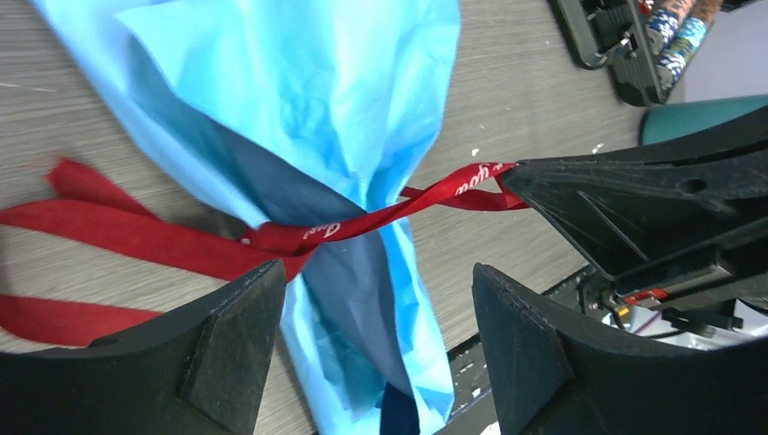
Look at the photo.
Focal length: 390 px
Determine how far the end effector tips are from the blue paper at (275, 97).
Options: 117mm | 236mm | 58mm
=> 117mm
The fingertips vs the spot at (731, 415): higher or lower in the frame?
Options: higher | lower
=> higher
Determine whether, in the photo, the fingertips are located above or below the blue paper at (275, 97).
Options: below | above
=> below
